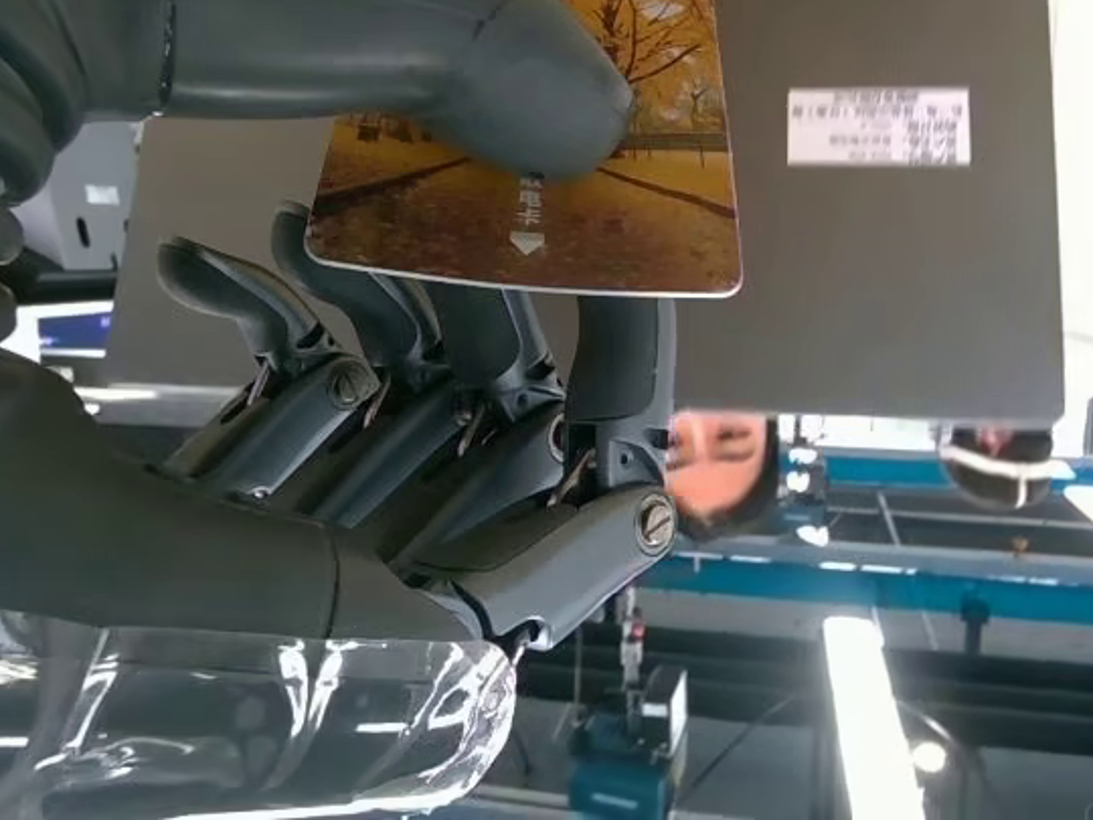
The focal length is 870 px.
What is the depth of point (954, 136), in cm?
31.4
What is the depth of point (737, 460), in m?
0.940
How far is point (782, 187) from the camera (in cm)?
31.9
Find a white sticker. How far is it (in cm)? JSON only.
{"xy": [857, 126], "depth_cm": 32.0}
